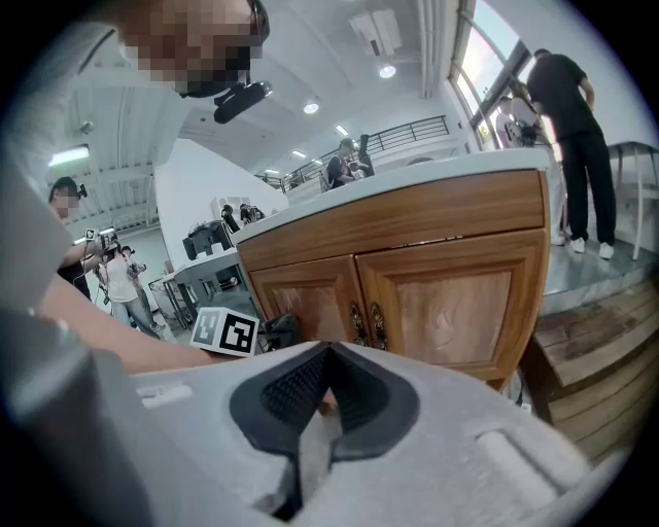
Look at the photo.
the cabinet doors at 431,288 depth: 0.198 metres
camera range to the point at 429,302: 0.206 metres
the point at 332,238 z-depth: 0.237 metres
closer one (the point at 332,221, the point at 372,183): the point at 372,183
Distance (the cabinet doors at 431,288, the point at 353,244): 0.131 metres
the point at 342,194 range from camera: 0.210 metres
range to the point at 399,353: 0.253 metres
